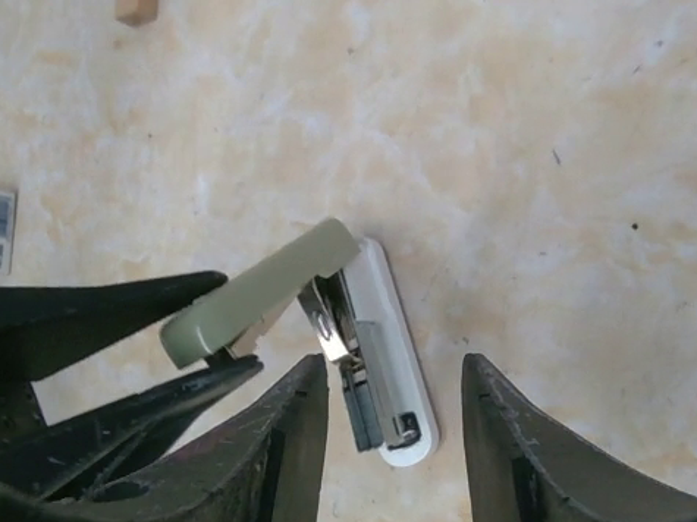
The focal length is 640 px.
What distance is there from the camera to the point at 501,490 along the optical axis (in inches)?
3.39

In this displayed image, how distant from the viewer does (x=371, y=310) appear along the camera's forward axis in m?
0.282

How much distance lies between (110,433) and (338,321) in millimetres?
104

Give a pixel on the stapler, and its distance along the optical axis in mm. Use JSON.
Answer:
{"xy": [376, 343], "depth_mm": 279}

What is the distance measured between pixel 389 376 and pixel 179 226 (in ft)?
0.609

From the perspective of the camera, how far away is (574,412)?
9.30 inches

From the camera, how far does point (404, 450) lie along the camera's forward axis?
10.73 inches

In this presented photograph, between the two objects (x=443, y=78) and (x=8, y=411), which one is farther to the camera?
(x=443, y=78)

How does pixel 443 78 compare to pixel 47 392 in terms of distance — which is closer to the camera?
pixel 443 78

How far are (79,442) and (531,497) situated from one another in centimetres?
14.2

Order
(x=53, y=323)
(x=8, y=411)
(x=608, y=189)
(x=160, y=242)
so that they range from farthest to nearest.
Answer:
1. (x=160, y=242)
2. (x=608, y=189)
3. (x=8, y=411)
4. (x=53, y=323)

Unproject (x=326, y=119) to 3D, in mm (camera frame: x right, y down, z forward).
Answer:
(-10, -73, 334)

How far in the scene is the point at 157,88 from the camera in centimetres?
42.9

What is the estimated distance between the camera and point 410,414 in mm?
271

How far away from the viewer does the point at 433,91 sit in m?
0.294

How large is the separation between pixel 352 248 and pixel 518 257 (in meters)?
0.069

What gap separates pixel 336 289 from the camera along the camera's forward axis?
0.262 m

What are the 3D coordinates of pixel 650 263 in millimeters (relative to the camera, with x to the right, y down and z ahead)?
(112, 1, 225)
